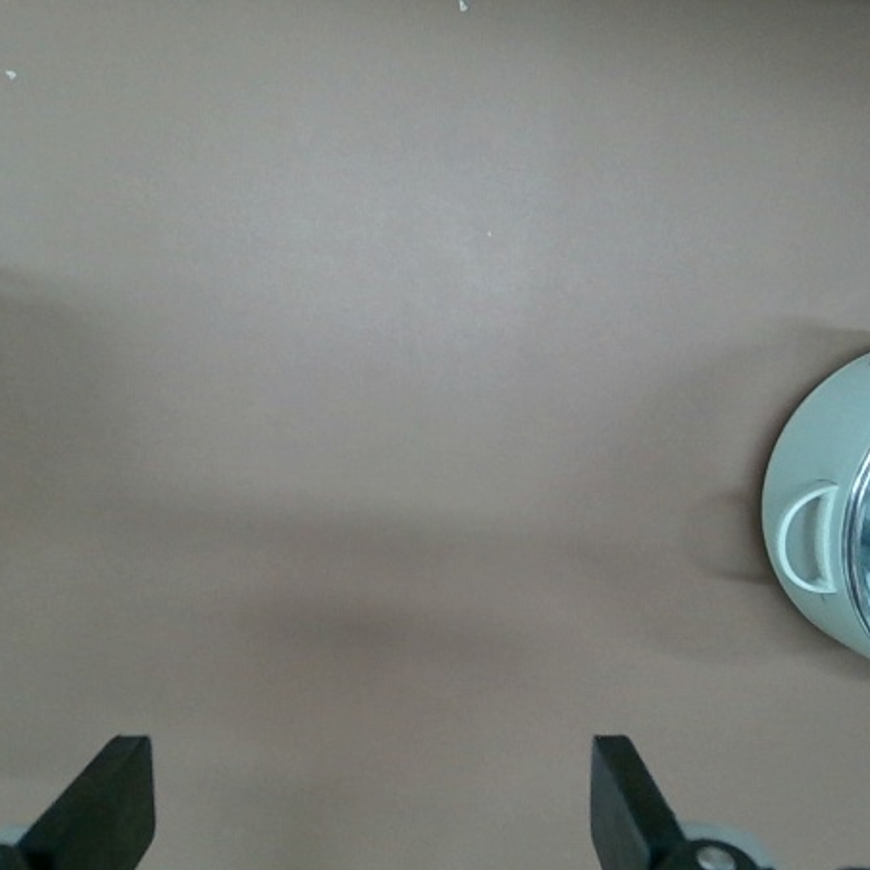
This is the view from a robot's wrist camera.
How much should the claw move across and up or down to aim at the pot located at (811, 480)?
Right 0.275 meters / up 0.026 meters.

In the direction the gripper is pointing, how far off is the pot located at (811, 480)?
Approximately 0.343 meters.

